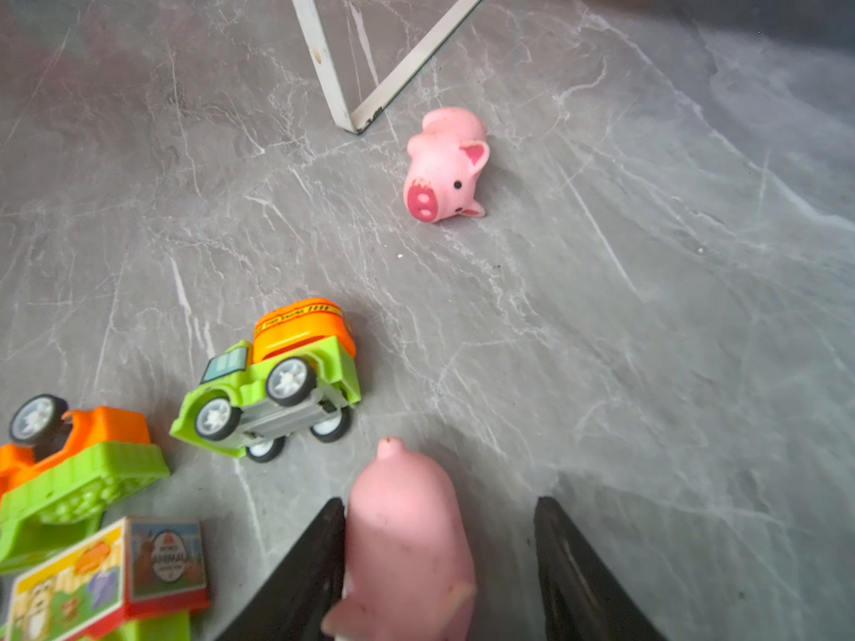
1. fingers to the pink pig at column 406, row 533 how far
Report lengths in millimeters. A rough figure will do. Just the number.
15
